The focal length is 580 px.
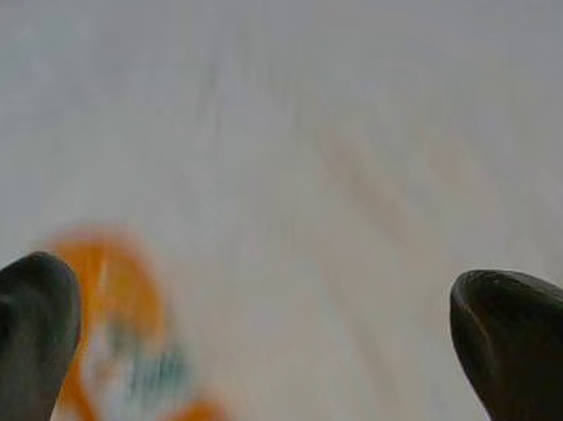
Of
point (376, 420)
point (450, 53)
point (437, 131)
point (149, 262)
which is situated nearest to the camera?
point (376, 420)

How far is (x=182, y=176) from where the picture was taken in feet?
1.03

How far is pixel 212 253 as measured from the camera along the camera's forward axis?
0.27m

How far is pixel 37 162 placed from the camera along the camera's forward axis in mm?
321

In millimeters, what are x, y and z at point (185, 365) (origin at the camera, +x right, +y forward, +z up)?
(-39, 228, -63)

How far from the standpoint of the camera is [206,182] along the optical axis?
31.2 centimetres

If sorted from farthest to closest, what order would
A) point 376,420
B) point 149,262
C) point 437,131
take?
point 437,131 > point 149,262 > point 376,420

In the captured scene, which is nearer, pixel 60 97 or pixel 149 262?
pixel 149 262

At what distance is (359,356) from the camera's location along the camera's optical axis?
0.24 m

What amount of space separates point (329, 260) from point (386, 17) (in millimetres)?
251

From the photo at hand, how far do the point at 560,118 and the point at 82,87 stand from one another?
30.2 cm

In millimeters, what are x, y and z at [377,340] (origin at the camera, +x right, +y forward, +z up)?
(40, 246, -55)

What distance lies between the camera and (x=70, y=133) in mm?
341

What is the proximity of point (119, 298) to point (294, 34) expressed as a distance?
0.26m

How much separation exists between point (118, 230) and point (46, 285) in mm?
201

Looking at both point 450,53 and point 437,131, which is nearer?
point 437,131

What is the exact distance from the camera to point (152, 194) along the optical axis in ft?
0.99

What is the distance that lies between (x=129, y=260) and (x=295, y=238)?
0.267 ft

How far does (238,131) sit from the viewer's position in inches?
13.56

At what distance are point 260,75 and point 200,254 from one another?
0.16 metres

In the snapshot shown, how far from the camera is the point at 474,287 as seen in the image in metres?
0.10

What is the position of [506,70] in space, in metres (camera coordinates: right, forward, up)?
(0.149, 0.401, 0.093)

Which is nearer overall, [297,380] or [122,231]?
[297,380]
